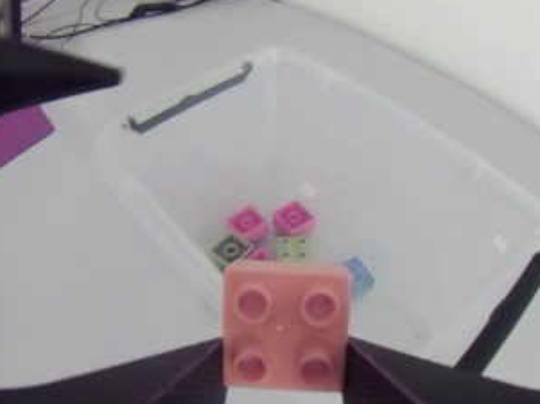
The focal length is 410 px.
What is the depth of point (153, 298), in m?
0.39
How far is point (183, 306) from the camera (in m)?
0.38
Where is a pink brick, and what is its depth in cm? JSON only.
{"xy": [287, 297], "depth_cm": 9.4}
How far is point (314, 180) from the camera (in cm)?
38.6
